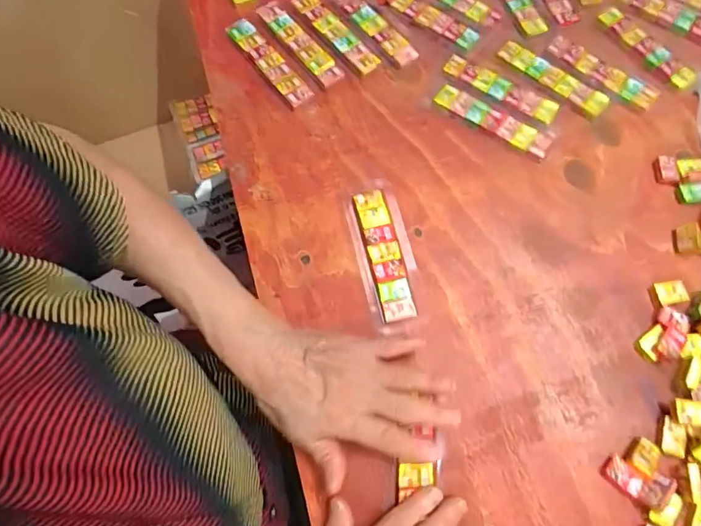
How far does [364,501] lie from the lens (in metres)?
0.335

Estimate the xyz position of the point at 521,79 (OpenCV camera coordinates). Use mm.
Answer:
(173, -184, 443)

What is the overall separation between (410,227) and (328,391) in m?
0.163

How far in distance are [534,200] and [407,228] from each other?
0.401 feet

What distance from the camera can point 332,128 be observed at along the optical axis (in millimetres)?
445

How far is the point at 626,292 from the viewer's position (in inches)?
14.67

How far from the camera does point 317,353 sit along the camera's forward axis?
13.02 inches

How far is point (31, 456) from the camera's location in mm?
200

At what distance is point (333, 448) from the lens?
0.321 m

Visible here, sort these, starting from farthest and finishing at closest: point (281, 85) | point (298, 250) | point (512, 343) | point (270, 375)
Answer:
point (281, 85)
point (298, 250)
point (512, 343)
point (270, 375)

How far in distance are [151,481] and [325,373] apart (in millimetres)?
123

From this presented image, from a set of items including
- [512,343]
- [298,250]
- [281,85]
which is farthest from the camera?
[281,85]

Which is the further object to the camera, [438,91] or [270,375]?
[438,91]

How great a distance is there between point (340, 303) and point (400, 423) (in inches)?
4.43

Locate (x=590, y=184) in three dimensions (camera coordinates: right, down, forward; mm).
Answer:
(226, -74, 409)

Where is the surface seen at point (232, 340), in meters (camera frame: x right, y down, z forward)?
(-0.082, 0.054, 0.326)

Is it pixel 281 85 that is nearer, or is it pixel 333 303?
pixel 333 303

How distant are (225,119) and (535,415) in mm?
386

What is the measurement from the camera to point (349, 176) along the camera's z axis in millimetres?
426

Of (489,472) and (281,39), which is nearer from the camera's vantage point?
(489,472)

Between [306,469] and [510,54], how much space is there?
433 mm

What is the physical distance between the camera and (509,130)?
42.3 centimetres

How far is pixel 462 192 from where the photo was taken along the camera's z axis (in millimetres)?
416
